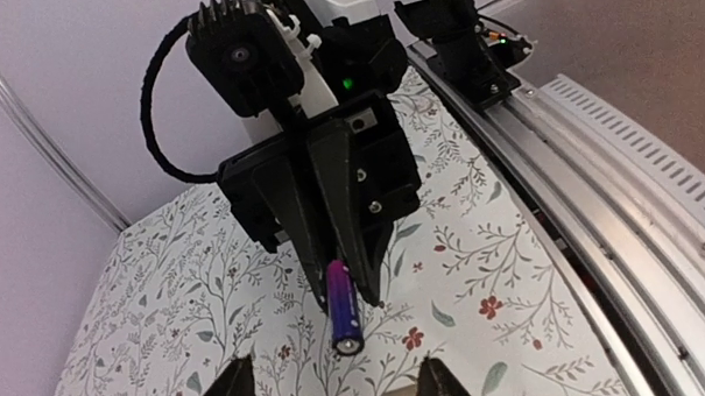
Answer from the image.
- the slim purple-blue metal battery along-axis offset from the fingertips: 0.04 m
